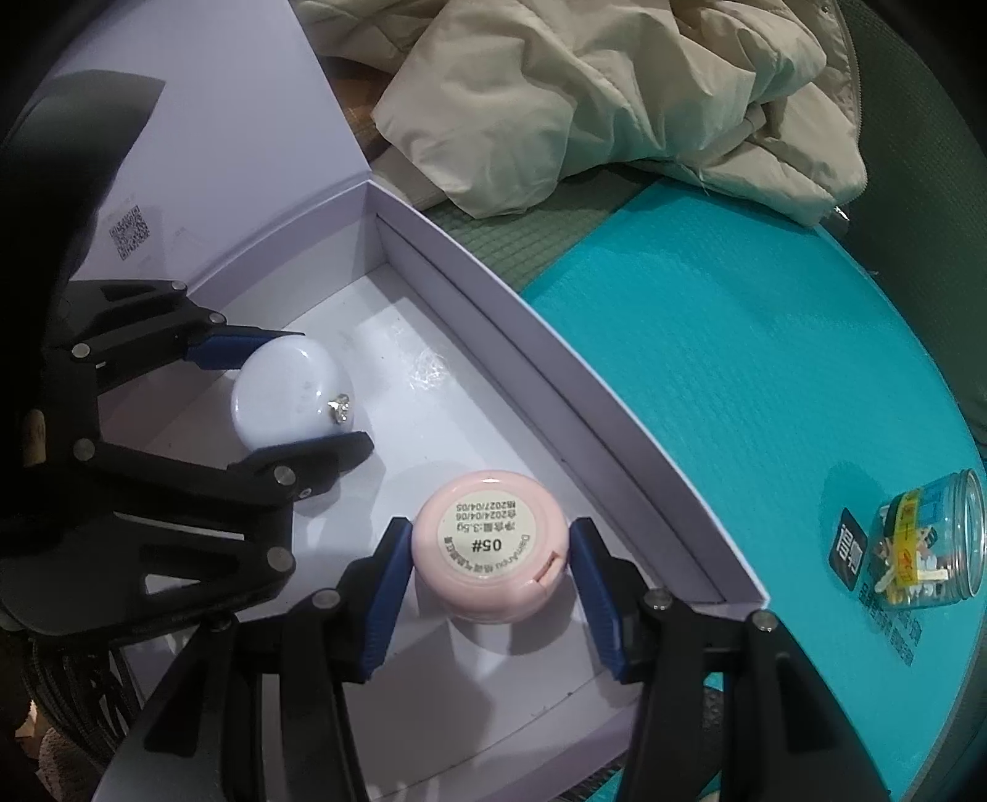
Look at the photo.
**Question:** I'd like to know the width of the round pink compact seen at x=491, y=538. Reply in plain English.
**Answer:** Approximately 4.2 centimeters.

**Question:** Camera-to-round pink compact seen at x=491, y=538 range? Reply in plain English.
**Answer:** It's 9.8 centimeters away.

